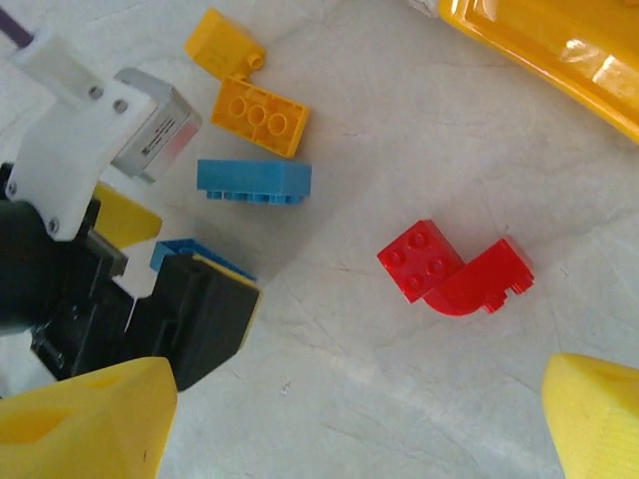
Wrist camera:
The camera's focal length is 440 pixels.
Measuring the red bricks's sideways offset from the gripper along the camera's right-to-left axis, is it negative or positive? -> negative
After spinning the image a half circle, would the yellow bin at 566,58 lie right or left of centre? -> left
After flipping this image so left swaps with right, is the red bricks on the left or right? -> left
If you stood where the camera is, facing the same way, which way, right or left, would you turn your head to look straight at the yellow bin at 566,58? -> right
